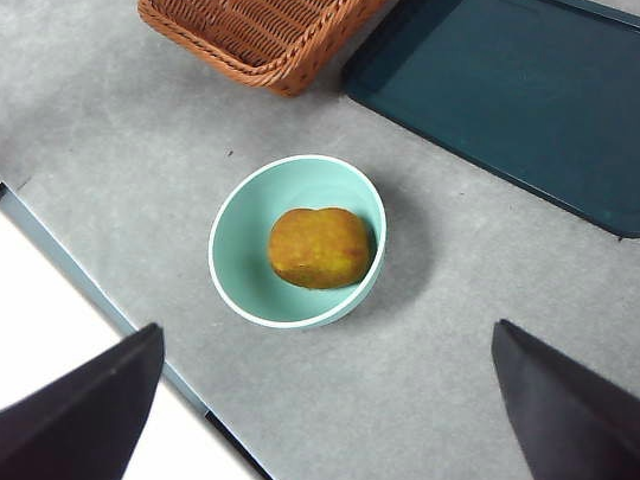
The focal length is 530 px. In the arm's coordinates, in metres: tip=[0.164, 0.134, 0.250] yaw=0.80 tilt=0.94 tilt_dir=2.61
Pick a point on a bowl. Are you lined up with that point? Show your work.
Bowl: pixel (236, 270)
Going straight down, the gripper lands at: (445, 451)
Error right in the picture ≈ -0.123 m
Error up in the picture ≈ 0.109 m
Picture right, in the arm's axes = (cos(yaw), sin(yaw)) = (cos(0.80), sin(0.80)) = (0.697, 0.717)
Picture up, in the arm's axes = (-sin(yaw), cos(yaw)) = (-0.717, 0.697)
Move = error right · picture right + error up · picture up = -0.123 · (0.697, 0.717) + 0.109 · (-0.717, 0.697) = (-0.164, -0.012) m
Target = tip + move = (0.164, 0.134) + (-0.164, -0.012) = (0.000, 0.122) m
Length of the move = √((-0.164)² + (-0.012)²) = 0.164 m
Lined up (within 0.02 m)? 0.164 ≥ 0.02, so no
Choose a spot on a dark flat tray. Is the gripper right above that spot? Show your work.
Dark flat tray: pixel (531, 89)
Going straight down, the gripper lands at: (445, 451)
Error right in the picture ≈ 0.089 m
Error up in the picture ≈ 0.244 m
Picture right, in the arm's axes = (cos(yaw), sin(yaw)) = (cos(0.80), sin(0.80)) = (0.697, 0.717)
Picture up, in the arm's axes = (-sin(yaw), cos(yaw)) = (-0.717, 0.697)
Move = error right · picture right + error up · picture up = 0.089 · (0.697, 0.717) + 0.244 · (-0.717, 0.697) = (-0.113, 0.234) m
Target = tip + move = (0.164, 0.134) + (-0.113, 0.234) = (0.051, 0.368) m
Length of the move = √((-0.113)² + 0.234²) = 0.260 m
Lined up (within 0.02 m)? 0.260 ≥ 0.02, so no
